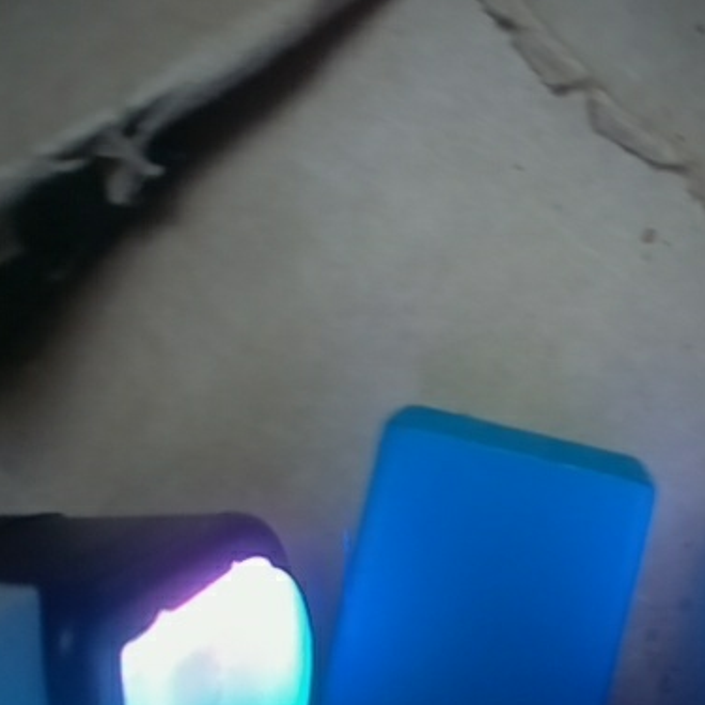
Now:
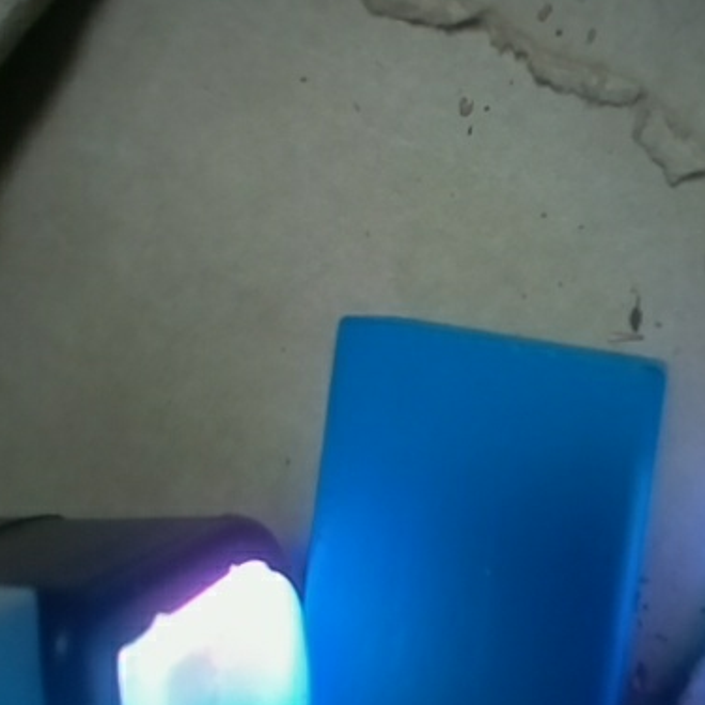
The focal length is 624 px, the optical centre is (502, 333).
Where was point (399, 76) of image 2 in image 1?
[601, 191]
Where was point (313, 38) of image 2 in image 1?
[535, 133]
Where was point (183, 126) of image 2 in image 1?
[400, 173]
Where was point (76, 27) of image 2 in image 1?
[321, 45]
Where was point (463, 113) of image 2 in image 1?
[645, 241]
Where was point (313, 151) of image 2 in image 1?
[509, 232]
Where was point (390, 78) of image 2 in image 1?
[592, 190]
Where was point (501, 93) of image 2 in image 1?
[682, 234]
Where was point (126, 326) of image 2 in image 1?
[302, 332]
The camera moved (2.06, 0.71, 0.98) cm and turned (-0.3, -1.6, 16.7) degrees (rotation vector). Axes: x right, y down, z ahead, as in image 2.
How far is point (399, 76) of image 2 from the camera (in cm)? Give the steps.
In image 1: (601, 191)
Lens distortion: small
With the camera's turn undone = (601, 191) rotated by (0.3, 1.6, -16.7) degrees = (573, 162)
Disparity in x = 573 - 399 = 174 px
Pixels from centre = 573 - 502 = 71 px
Depth = (focal length * move right - pixels from centre * move ahead) / disparity = (624 * 2.06 - 71 * 0.98) / 174 = (1285.44 - 69.58) / 174 = 1215.86 / 174 = 7.0 cm
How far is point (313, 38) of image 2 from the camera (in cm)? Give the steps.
In image 1: (535, 133)
Lens distortion: small
With the camera's turn undone = (535, 133) rotated by (0.3, 1.6, -16.7) degrees = (493, 126)
Disparity in x = 493 - 313 = 180 px
Pixels from centre = 493 - 502 = -9 px
Depth = (focal length * move right - pixels from centre * move ahead) / disparity = (624 * 2.06 - (-9) * 0.98) / 180 = (1285.44 - (-8.82)) / 180 = 1294.26 / 180 = 7.2 cm
